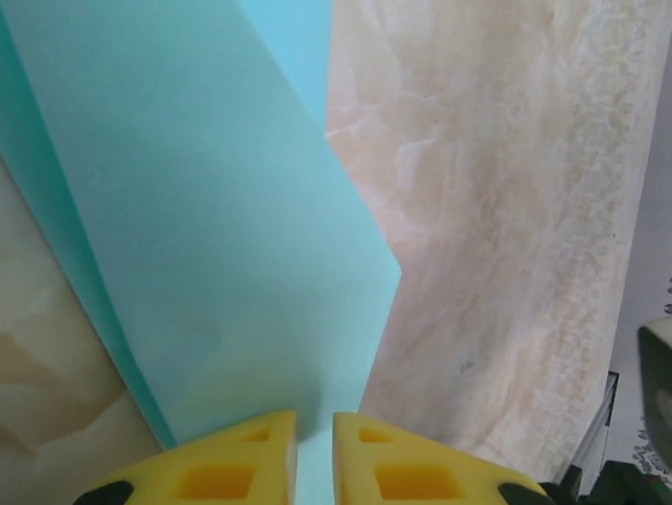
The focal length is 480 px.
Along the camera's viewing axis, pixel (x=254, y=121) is nine centimetres out.
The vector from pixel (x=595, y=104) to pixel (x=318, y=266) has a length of twenty-eight centimetres.
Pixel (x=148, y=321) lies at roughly eight centimetres from the camera.
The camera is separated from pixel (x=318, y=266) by ten centimetres.
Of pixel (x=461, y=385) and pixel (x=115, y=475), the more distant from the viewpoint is pixel (x=461, y=385).
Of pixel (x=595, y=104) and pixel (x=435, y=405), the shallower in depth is pixel (x=435, y=405).
